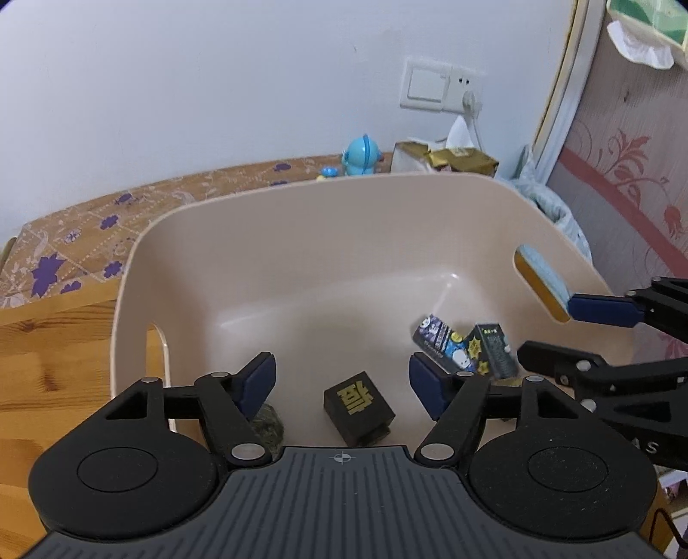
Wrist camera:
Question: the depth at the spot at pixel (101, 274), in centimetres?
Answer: 28.9 cm

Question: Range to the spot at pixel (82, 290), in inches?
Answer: 10.6 in

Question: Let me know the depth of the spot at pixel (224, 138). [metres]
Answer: 0.410 m

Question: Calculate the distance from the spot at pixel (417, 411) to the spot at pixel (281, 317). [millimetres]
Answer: 139 mm

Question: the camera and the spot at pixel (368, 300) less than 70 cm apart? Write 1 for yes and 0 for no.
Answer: 1

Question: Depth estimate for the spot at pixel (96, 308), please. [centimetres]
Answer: 25.9 cm

